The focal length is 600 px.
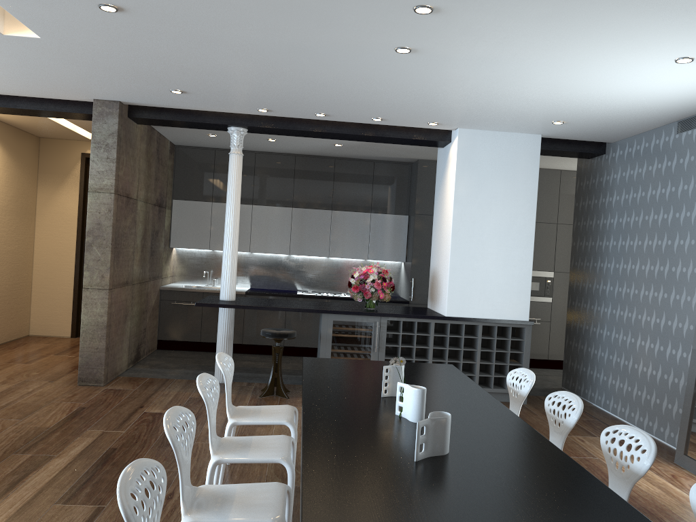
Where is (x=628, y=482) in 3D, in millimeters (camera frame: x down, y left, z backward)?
(1005, -1274, -2739)

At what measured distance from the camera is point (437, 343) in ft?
22.8

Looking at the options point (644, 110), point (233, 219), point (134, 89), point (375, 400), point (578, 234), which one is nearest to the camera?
point (375, 400)

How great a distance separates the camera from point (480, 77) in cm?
469

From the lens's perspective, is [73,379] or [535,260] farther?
[535,260]

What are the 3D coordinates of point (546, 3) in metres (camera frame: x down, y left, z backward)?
(-1.40, -1.08, -3.28)

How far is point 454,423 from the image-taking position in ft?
10.2

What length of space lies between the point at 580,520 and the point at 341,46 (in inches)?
130

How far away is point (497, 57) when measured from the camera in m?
4.20

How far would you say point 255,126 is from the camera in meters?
6.69

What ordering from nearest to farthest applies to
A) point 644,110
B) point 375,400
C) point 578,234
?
point 375,400, point 644,110, point 578,234

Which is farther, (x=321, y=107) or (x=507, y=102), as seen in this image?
(x=321, y=107)

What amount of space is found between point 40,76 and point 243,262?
14.6 feet

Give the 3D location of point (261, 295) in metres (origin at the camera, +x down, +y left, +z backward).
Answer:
(0.49, 1.25, -8.68)

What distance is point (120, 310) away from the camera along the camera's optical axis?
6.77 metres

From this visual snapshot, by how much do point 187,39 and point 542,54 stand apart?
2.46 meters

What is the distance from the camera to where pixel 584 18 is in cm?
344

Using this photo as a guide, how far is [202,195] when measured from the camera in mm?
9019

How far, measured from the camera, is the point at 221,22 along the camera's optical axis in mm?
3857

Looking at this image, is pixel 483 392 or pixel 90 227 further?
pixel 90 227

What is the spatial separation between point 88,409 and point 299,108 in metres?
3.50

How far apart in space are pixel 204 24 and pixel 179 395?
3769 millimetres

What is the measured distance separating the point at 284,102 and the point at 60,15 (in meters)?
2.35
